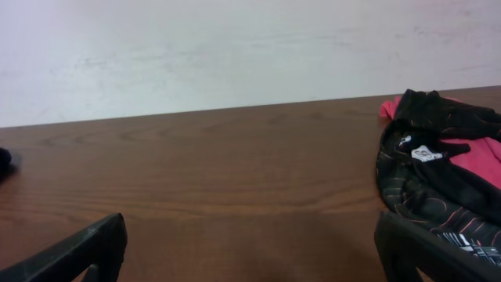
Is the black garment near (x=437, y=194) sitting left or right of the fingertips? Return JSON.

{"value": "right"}

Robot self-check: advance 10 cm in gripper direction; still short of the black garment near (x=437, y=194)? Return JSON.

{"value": true}

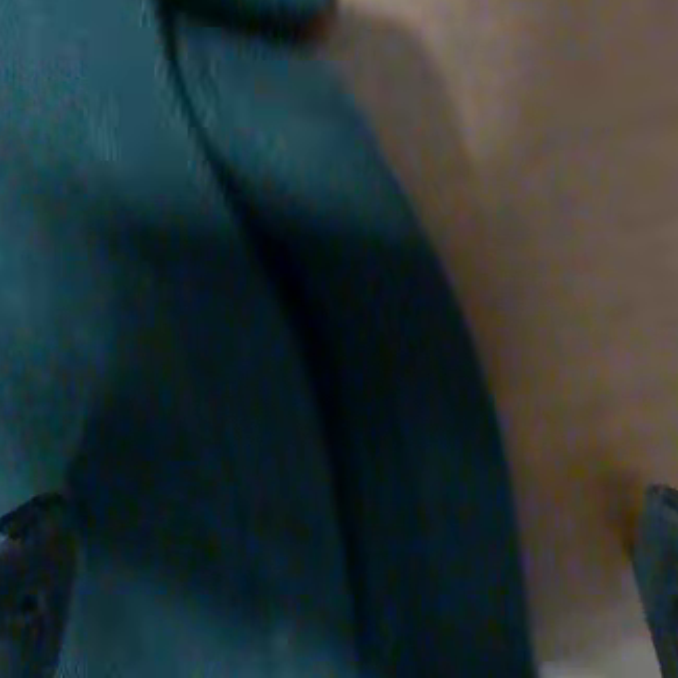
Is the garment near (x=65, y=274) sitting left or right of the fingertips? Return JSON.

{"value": "left"}

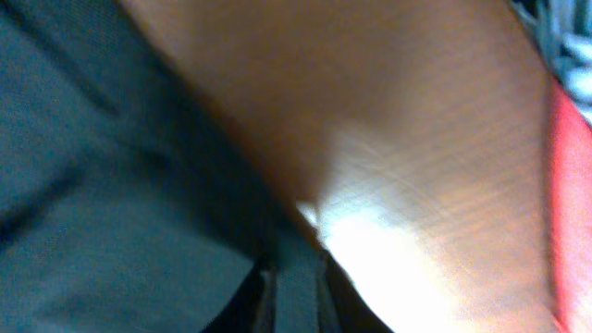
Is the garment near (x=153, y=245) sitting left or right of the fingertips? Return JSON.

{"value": "left"}

